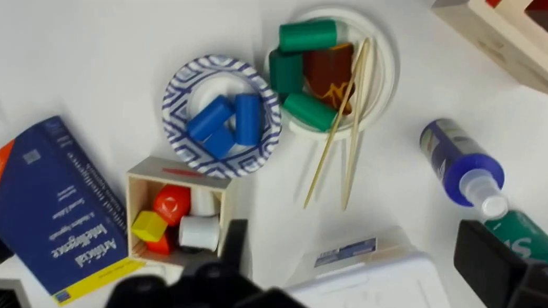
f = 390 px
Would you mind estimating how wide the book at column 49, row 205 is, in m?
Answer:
0.242 metres
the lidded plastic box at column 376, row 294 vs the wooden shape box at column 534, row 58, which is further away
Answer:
the lidded plastic box
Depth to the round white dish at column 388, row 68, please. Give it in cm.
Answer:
45.2 centimetres
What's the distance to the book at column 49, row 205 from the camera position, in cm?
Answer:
55.4 centimetres
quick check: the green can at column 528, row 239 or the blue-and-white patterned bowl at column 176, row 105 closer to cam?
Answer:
the green can
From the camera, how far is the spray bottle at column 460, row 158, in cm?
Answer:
35.2 centimetres
